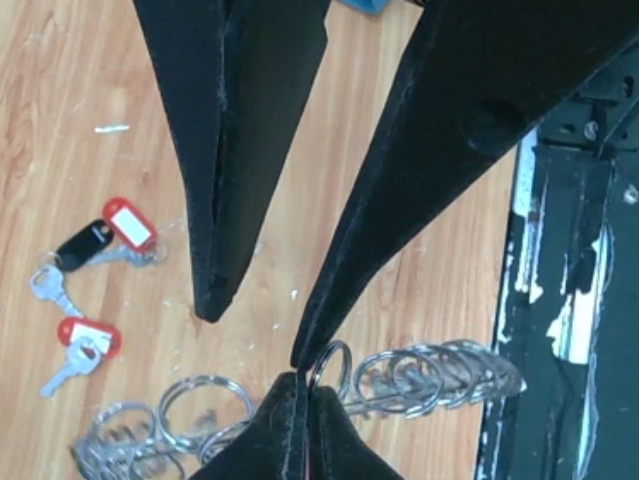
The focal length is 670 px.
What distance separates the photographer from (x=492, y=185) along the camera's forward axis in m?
0.472

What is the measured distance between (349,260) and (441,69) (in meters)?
0.042

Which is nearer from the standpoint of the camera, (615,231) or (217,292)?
(217,292)

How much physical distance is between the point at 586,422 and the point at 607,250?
0.117 meters

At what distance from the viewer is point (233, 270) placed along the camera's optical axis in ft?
0.454

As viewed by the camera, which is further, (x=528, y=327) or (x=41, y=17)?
(x=41, y=17)

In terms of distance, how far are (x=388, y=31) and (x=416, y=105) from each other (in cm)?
44.1

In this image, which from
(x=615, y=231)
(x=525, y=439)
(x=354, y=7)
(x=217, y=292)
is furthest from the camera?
(x=354, y=7)

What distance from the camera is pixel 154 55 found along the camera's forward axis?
0.099 meters

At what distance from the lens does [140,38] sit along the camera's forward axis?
1.709 ft

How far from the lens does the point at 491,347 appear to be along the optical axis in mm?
445

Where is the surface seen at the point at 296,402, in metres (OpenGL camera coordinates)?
(-0.004, -0.029, -0.119)

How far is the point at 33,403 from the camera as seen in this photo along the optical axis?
0.459 m

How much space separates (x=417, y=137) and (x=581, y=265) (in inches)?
15.65

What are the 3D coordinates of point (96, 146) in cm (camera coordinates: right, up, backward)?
(-16.6, 6.9, -50.3)

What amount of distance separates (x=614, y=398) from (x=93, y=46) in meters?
0.453

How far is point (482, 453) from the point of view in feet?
1.405

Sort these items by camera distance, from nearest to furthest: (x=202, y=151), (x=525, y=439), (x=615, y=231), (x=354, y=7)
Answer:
1. (x=202, y=151)
2. (x=525, y=439)
3. (x=615, y=231)
4. (x=354, y=7)

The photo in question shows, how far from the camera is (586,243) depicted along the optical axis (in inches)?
17.94

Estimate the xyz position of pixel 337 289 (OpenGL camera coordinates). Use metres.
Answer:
(0.003, -0.009, -0.120)

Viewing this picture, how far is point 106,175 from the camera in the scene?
0.496m

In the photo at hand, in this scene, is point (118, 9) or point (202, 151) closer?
point (202, 151)

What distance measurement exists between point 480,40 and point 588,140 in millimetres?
429
